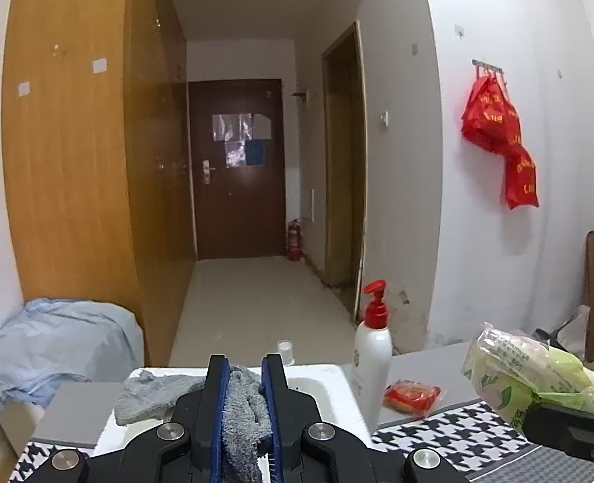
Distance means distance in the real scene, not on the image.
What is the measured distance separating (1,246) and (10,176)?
0.986 feet

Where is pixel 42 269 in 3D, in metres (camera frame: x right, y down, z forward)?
(-1.078, 0.099, 1.176)

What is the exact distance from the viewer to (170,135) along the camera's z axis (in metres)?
2.287

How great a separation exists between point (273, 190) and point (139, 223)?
8.328ft

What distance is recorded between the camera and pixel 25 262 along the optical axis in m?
1.148

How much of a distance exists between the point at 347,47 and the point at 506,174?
4.701 ft

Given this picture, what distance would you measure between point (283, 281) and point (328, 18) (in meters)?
2.364

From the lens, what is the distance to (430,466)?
64 millimetres

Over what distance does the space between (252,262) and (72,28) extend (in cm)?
299.7

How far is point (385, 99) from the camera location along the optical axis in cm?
176.5

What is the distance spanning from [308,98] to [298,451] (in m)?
3.457

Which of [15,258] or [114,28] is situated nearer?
[114,28]

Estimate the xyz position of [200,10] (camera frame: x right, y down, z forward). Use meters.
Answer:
(-0.778, -2.151, 2.551)

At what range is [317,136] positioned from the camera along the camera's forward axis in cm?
303.5

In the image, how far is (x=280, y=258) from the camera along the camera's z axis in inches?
153.41

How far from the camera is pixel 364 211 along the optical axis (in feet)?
7.212

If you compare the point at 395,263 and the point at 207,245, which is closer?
the point at 395,263

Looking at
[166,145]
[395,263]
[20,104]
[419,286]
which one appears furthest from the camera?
[166,145]

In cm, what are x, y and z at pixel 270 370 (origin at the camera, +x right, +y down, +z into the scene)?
(-0.8, 4.3, 10.8)

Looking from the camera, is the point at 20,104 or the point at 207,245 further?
the point at 207,245

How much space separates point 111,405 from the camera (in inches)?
16.18

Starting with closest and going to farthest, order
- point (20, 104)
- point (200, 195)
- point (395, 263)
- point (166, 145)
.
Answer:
1. point (20, 104)
2. point (395, 263)
3. point (166, 145)
4. point (200, 195)

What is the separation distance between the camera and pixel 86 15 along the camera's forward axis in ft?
3.254
